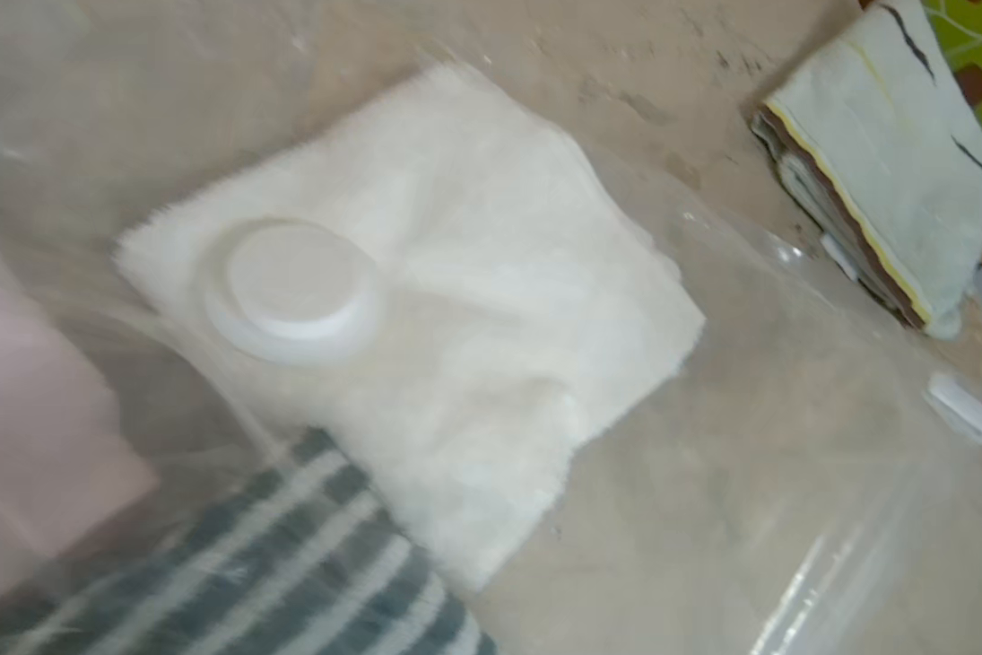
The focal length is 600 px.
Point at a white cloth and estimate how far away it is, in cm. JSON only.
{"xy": [542, 317], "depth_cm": 23.0}
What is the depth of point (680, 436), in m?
0.297
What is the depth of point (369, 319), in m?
0.200
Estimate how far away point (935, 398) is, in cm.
40.5
